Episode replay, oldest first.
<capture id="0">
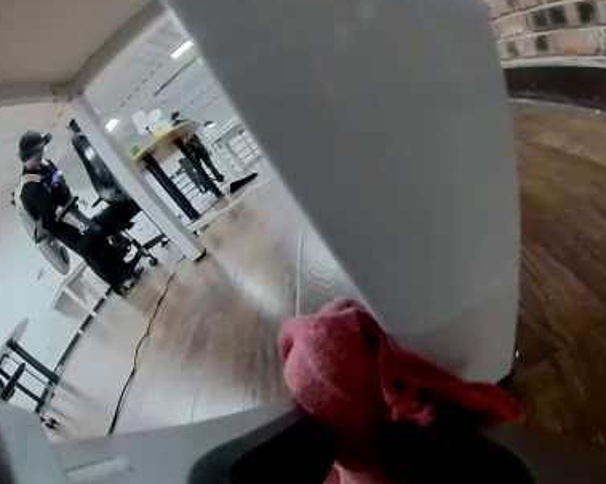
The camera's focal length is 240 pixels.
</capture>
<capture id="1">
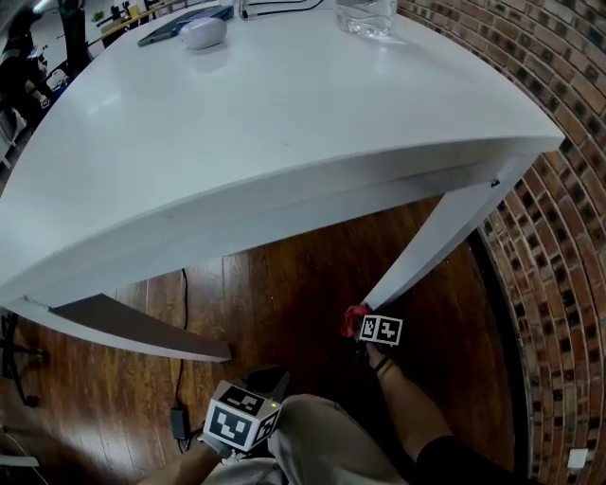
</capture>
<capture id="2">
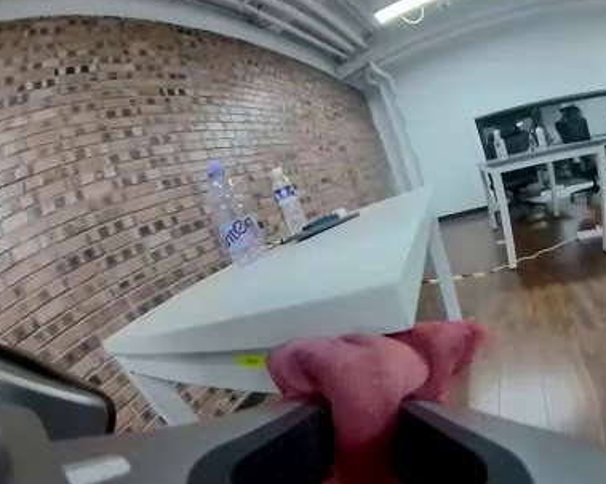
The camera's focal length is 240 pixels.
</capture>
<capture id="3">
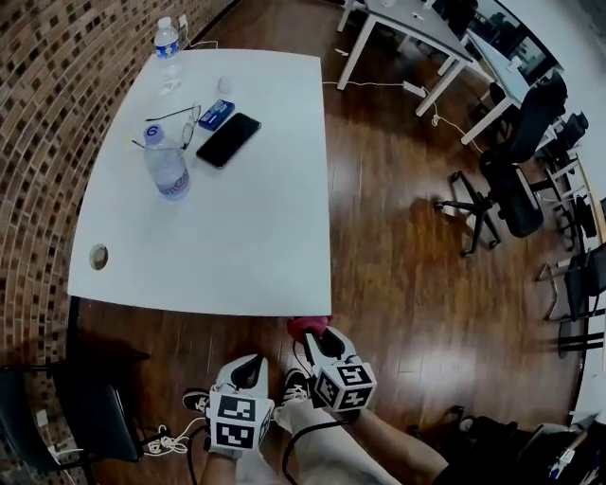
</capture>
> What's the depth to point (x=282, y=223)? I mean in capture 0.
approx. 62.2 cm
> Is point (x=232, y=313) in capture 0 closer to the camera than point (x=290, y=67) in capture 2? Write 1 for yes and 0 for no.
1
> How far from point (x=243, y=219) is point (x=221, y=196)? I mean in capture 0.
approx. 168.9 cm
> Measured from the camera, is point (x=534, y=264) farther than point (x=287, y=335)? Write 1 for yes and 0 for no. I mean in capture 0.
1
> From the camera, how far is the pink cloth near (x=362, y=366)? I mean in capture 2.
approx. 8.8 cm
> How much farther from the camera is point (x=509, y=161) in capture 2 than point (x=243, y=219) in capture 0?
18.3 cm
